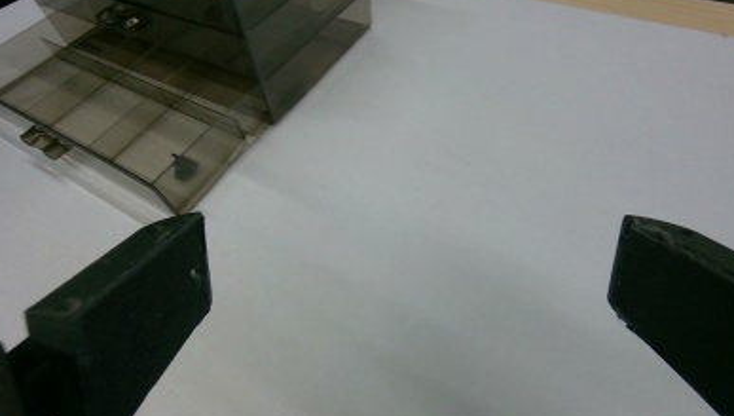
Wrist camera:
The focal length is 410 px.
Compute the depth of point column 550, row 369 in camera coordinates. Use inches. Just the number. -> 6.9
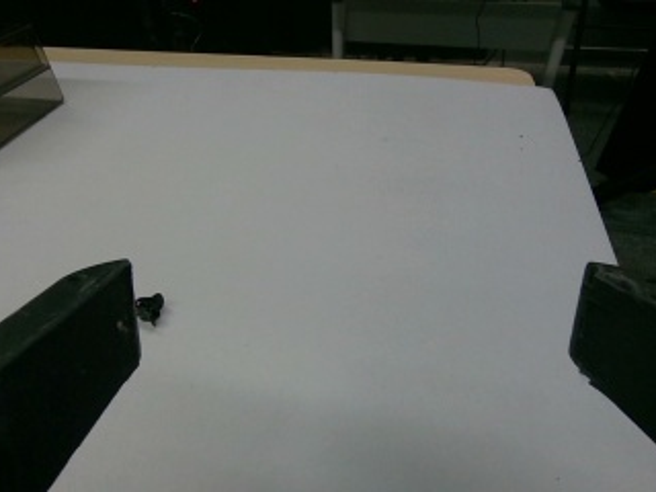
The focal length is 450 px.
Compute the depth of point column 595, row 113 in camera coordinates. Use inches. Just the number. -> 65.8
